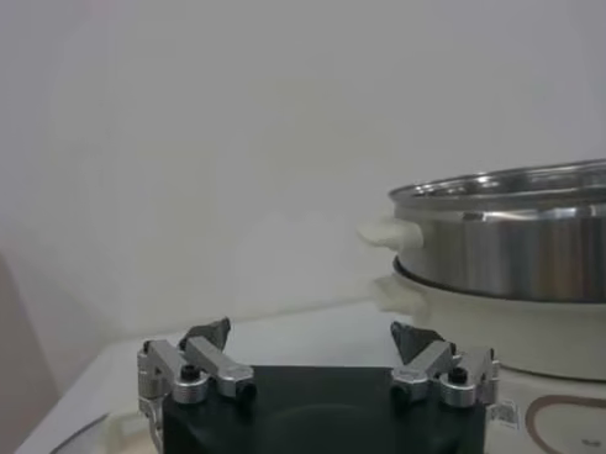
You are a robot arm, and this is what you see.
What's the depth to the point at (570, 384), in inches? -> 10.9 inches
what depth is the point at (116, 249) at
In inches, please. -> 27.4 inches
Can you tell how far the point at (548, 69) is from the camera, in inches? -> 28.2 inches
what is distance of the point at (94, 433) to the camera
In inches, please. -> 18.0 inches
